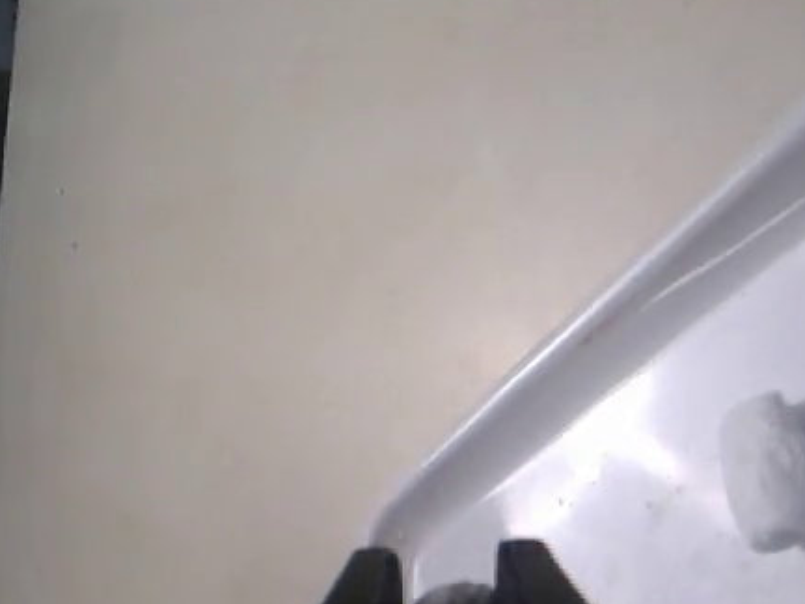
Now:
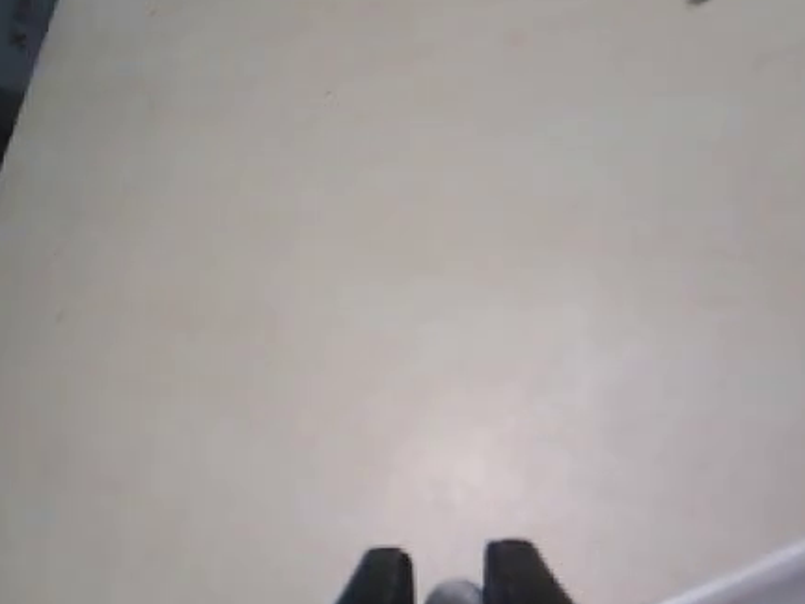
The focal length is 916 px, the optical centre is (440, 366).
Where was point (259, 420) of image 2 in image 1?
[238, 287]
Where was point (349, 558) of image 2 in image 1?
[323, 383]
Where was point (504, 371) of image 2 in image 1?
[416, 174]
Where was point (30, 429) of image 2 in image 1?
[70, 358]
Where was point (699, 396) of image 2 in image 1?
[569, 139]
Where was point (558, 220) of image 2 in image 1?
[440, 16]
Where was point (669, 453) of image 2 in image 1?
[552, 201]
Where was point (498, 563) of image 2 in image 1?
on the gripper
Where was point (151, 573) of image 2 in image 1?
[179, 449]
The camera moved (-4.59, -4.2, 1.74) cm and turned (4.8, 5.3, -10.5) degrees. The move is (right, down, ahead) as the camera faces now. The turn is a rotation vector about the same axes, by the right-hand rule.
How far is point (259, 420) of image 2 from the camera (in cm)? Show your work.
Same point in image 1: (238, 287)
Lens distortion: small
Without the rotation = (238, 287) rotated by (-4.8, -5.3, 10.5) degrees = (160, 319)
Parallax in y = 319 - 420 = -101 px
Pixels from centre = 319 - 366 = -47 px
Depth = (focal length * move down - pixels from centre * move ahead) / parallax = (916 * (-4.2) - (-47) * 1.74) / (-101) = (-3847.2 - (-81.78)) / (-101) = -3765.42 / (-101) = 37.3 cm
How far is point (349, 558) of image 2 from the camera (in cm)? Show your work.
Same point in image 1: (323, 383)
Lens distortion: small
Without the rotation = (323, 383) rotated by (-4.8, -5.3, 10.5) degrees = (227, 431)
Parallax in y = 431 - 558 = -127 px
Pixels from centre = 431 - 366 = 65 px
Depth = (focal length * move down - pixels from centre * move ahead) / parallax = (916 * (-4.2) - 65 * 1.74) / (-127) = (-3847.2 - 113.1) / (-127) = -3960.3 / (-127) = 31.2 cm
